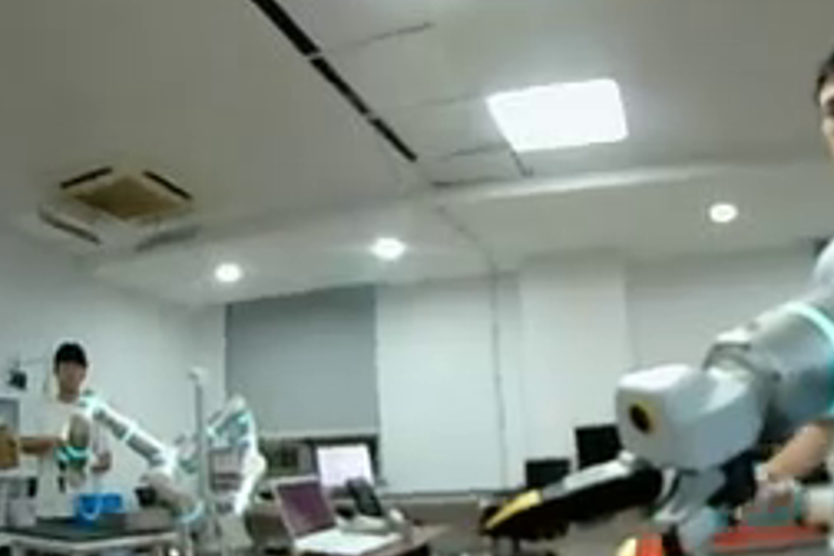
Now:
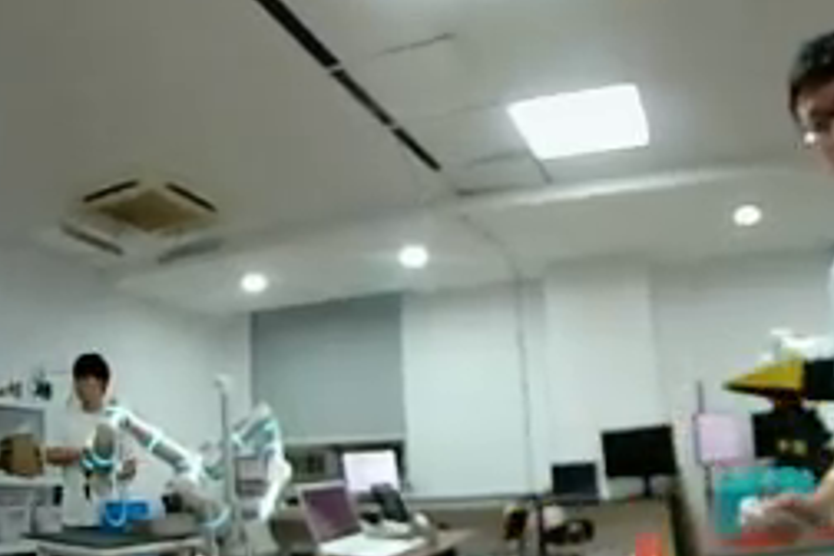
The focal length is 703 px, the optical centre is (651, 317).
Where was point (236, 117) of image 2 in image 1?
[216, 106]
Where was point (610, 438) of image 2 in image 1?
[584, 434]
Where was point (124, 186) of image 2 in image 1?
[99, 173]
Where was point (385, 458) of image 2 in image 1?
[359, 452]
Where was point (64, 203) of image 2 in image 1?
[41, 189]
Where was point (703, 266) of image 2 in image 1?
[678, 262]
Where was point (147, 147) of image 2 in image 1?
[126, 135]
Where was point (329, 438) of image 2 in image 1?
[303, 432]
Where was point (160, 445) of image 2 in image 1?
[135, 437]
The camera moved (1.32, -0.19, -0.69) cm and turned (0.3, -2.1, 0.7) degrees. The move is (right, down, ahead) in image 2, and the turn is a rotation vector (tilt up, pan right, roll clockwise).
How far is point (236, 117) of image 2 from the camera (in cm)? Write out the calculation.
Same point in image 1: (216, 106)
Lens distortion: too large to triangulate
Estimated depth ~ 268.9 cm
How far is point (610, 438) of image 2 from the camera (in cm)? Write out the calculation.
Same point in image 1: (584, 434)
Lens distortion: small
Without the rotation = (584, 434) rotated by (-0.3, 2.1, -0.7) degrees = (611, 438)
Disparity in x = 611 - 610 = 1 px, too small to triangulate
Estimated depth ~ 486.3 cm
